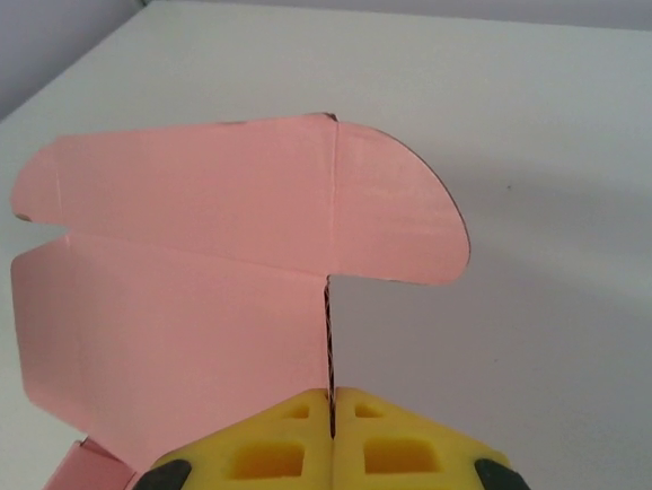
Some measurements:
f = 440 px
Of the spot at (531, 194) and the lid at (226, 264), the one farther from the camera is the spot at (531, 194).
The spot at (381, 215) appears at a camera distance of 93 mm.
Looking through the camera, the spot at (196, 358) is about 127 mm away.
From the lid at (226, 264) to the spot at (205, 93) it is 370 mm.
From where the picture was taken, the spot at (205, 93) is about 438 mm away.
